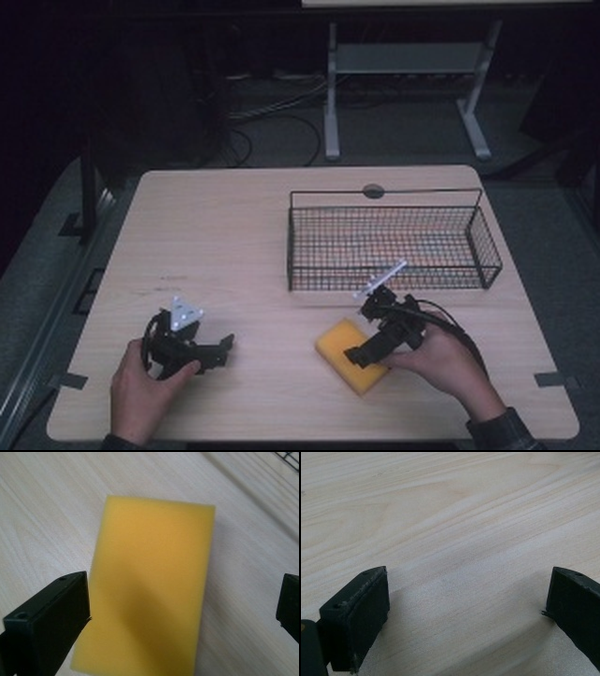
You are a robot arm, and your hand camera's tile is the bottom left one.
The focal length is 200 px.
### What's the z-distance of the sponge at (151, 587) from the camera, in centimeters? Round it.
Approximately 12 centimeters.

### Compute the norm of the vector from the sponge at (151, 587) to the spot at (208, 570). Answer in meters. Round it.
The distance is about 0.05 meters.

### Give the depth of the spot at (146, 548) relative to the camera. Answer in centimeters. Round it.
12 centimeters.

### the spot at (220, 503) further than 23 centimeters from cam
no

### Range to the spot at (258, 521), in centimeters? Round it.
Maybe 14 centimeters.

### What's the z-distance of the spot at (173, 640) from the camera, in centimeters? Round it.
About 11 centimeters from the camera.

